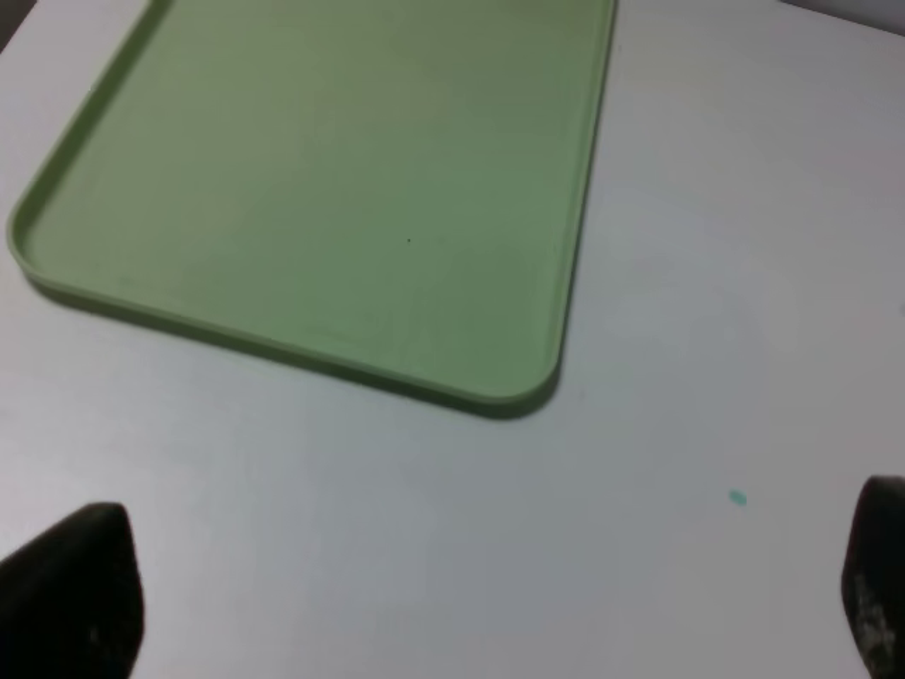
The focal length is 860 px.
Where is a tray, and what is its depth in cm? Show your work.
Position in the image: (355, 186)
Edge pixels: (66, 128), (582, 212)
Size in the image = √((582 - 66)² + (212 - 128)²) = 523 px
Actual size ≈ 26.2 cm
Depth = focal length · actual size / size in the image = 860 · 26.2 / 523 = 43.1 cm
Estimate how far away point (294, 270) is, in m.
0.41
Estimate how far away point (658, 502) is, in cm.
37.3
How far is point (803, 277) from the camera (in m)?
0.45
